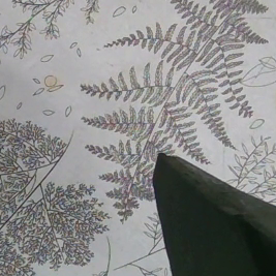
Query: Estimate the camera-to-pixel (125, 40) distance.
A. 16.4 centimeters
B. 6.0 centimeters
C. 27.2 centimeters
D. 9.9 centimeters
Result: C
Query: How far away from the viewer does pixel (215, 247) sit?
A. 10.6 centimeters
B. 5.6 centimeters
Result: A
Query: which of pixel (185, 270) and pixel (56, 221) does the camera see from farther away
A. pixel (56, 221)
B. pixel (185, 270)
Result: A
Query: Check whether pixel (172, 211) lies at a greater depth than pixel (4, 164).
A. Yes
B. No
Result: B
